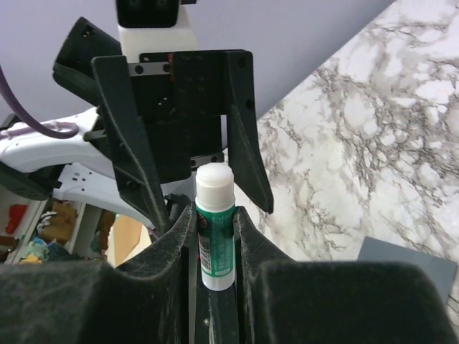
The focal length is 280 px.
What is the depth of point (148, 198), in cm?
17.2
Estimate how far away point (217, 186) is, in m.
0.12
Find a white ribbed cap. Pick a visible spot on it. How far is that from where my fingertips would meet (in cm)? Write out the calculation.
Where the fingertips would meet: pixel (220, 210), depth ≈ 14.9 cm
White ribbed cap: pixel (214, 175), depth ≈ 12.4 cm
Ahead = object depth - fingertip depth = 12.4 - 14.9 = -2.5 cm
Right of the fingertips ≈ -0.2 cm
Down from the fingertips ≈ -1.9 cm
Distance = √(ahead² + right² + down²) = √((-2.5)² + (-0.2)² + (-1.9)²) = 3.1 cm
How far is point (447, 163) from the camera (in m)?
0.37
